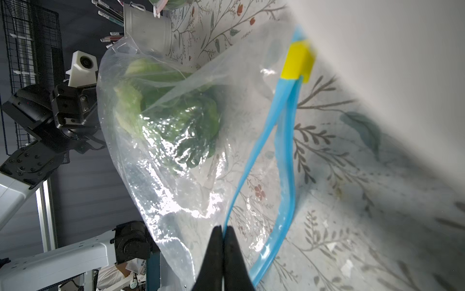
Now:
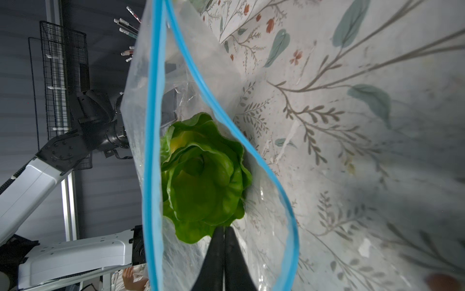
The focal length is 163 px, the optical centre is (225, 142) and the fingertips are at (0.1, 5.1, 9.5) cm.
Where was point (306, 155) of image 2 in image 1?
[295, 172]
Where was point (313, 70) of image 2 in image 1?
[306, 89]
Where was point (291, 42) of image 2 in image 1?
[284, 54]
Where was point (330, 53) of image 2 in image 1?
[325, 74]
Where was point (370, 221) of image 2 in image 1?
[353, 245]
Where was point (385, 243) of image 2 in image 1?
[366, 267]
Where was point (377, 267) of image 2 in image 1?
[357, 287]
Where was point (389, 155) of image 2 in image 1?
[376, 186]
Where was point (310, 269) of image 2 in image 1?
[294, 280]
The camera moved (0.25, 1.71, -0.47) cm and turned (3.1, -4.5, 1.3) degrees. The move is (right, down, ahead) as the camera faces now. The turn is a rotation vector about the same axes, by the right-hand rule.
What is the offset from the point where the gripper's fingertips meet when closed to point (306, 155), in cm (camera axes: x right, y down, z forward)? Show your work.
Match in image 1: (295, 172)
Lens distortion: small
Corrected for the turn = (295, 172) rotated by (-3.1, 4.5, -1.3) degrees = (312, 181)
Shift in y = 181 - 155 = 26 px
Pixels from centre = 181 - 142 = 39 px
Depth = (focal length * move down - pixels from centre * move ahead) / shift = (163 * 1.71 - 39 * (-0.47)) / 26 = (278.73 - (-18.33)) / 26 = 297.06 / 26 = 11.4 cm
Right of the camera = (x - centre x) * depth / focal length = (306 - 225) * 11.4 / 163 = 5.7 cm
Down from the camera = (y - centre y) * depth / focal length = (155 - 142) * 11.4 / 163 = 0.9 cm
Offset = (right, down, depth) - fingertips = (5.7, 0.9, 11.4) - (0.1, 5.1, 9.5) = (5.6, -4.2, 1.9) cm
Between the fingers? no
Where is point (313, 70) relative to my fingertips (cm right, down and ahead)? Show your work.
Match in image 1: (306, 89)
Lens distortion: small, but non-square pixels can throw off triangulation
Estimated depth: about 11.4 cm
Right of the camera: about 6.2 cm
Down from the camera: about -4.7 cm
Offset = (right, down, depth) - fingertips = (6.2, -4.7, 11.4) - (0.1, 5.1, 9.5) = (6.1, -9.8, 1.9) cm
Between the fingers? no
